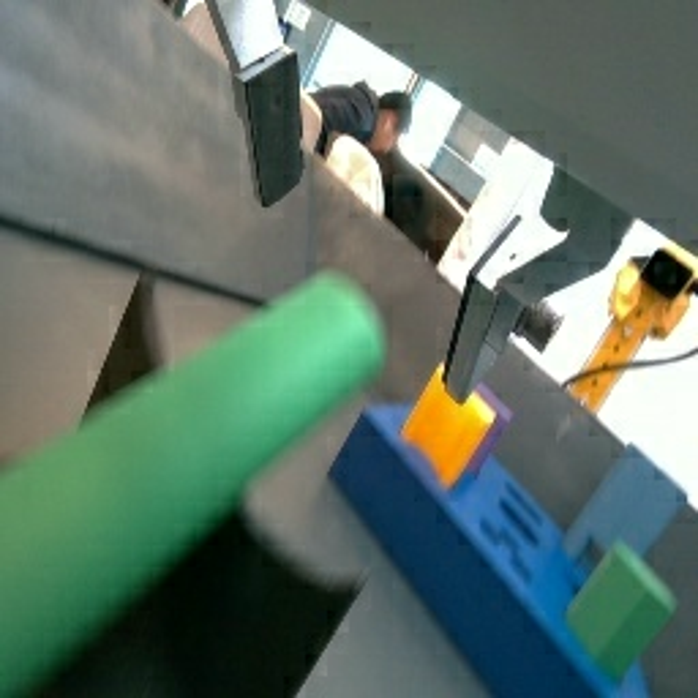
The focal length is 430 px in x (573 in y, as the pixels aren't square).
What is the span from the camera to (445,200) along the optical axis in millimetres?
2910

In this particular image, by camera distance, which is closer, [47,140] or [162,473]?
[162,473]

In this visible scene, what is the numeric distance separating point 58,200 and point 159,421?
0.258 metres

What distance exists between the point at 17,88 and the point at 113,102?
74 mm

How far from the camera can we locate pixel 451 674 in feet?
0.837

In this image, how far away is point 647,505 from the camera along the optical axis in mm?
375

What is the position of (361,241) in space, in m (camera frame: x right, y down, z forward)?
(0.029, -0.116, 0.614)

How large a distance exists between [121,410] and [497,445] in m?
0.470

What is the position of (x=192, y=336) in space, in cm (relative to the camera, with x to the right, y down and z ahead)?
(-12.0, -0.7, 34.3)

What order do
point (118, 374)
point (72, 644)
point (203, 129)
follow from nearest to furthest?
point (72, 644) < point (118, 374) < point (203, 129)

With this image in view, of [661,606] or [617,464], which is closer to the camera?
[661,606]

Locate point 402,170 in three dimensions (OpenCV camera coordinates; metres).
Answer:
(0.423, -0.930, 2.949)

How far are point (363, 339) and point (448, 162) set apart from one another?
3.914 metres

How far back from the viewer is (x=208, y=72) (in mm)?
464

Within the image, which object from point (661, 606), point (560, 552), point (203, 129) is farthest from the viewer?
point (203, 129)

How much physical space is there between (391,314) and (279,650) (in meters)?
0.473

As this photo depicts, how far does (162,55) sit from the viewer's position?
407mm

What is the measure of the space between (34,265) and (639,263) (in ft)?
2.045

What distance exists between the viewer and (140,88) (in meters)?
0.378

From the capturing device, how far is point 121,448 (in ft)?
0.363

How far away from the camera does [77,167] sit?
318 millimetres

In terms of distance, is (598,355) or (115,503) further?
(598,355)

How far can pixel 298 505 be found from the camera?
0.276m
